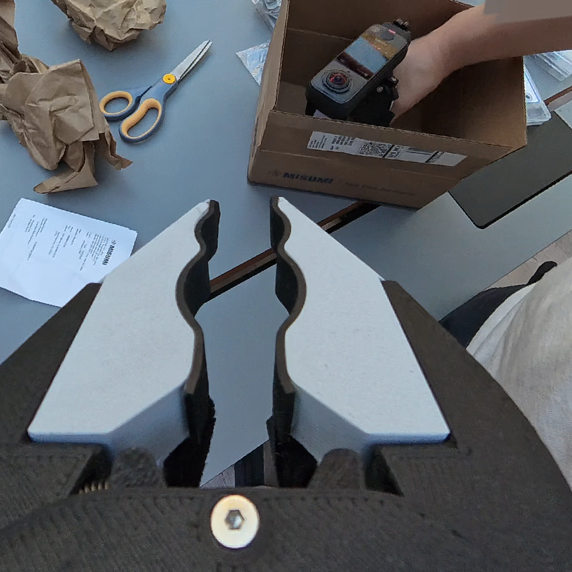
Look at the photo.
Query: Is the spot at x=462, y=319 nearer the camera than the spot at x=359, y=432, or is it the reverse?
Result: spot at x=359, y=432
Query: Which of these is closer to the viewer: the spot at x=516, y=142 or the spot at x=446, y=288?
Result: spot at x=516, y=142
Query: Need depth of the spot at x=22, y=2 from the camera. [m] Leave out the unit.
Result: 0.506
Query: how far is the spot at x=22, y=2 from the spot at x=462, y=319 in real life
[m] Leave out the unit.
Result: 0.729
